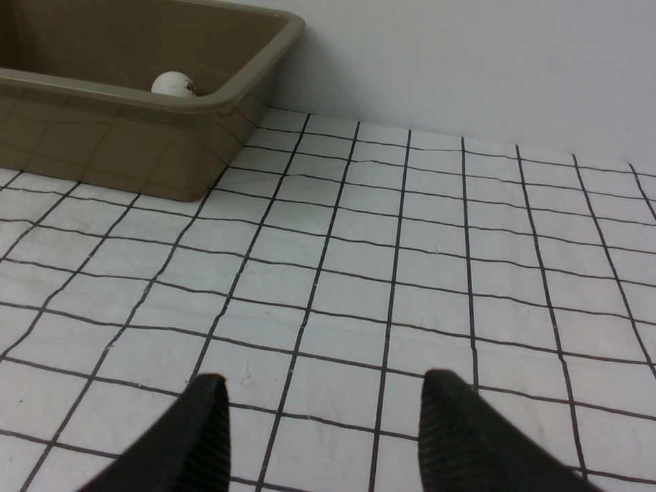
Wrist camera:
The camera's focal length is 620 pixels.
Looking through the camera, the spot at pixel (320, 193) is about 47.6cm away.
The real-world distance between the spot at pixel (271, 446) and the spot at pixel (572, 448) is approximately 14.3cm.
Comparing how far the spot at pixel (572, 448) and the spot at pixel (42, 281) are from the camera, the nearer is the spot at pixel (572, 448).
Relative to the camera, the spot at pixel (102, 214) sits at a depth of 42.8cm.
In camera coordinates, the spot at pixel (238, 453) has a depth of 27.9cm.
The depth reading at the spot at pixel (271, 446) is 28.4cm.
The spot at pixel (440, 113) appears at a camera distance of 57.3cm.
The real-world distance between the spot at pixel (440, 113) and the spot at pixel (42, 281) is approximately 37.1cm.
